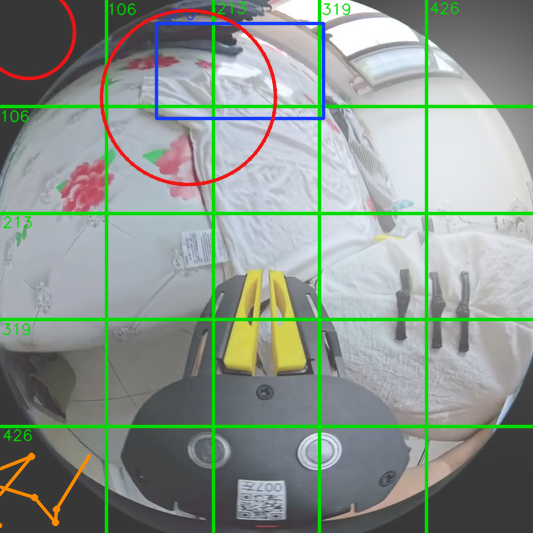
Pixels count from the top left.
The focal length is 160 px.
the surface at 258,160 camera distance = 228 mm.
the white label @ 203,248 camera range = 170 mm.
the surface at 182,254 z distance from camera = 156 mm.
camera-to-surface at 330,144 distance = 404 mm.
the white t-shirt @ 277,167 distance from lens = 254 mm.
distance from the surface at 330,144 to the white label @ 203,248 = 547 mm.
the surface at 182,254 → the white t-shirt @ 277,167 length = 230 mm.
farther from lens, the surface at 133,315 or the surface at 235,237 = The surface at 235,237.
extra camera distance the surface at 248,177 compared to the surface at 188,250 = 55 mm.
